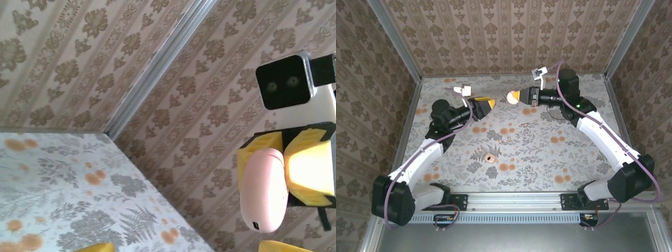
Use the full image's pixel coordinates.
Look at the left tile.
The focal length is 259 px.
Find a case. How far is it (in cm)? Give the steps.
Location: (264, 188)
Edge pixels: (264, 148), (264, 232)
Span in the image = 232 - 148 = 84 px
Real span ≈ 4.9 cm
Depth = focal length * real span / span in the image = 259 * 4.9 / 84 = 15.1 cm
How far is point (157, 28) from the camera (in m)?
0.73
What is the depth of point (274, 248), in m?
0.08
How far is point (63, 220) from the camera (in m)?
0.48
